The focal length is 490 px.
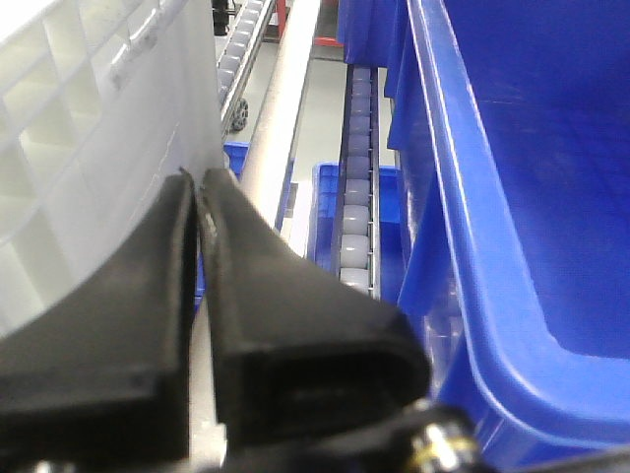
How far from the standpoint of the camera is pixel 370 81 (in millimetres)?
608

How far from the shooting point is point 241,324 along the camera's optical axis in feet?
0.202

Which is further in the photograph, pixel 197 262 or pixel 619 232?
pixel 619 232

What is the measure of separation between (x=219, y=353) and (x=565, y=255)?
0.389 metres

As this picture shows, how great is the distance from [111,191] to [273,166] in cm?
19.1

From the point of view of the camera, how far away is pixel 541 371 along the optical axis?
12.7cm

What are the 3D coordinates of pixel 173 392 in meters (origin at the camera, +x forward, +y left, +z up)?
(0.057, 0.016, -0.020)

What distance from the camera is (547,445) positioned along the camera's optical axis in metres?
0.129

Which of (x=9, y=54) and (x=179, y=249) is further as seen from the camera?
(x=9, y=54)

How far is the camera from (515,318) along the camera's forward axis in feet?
0.449

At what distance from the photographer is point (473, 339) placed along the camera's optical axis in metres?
0.142

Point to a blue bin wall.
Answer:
[511, 197]

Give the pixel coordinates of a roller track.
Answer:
(356, 187)

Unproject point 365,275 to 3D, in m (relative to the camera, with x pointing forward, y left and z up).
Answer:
(0.394, -0.042, -0.045)

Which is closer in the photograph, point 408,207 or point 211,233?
point 211,233

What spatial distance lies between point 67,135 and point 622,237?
41.5cm

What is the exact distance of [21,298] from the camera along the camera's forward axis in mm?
168

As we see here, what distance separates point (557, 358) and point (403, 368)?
0.288 ft

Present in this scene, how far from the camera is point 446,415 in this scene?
2.38 inches
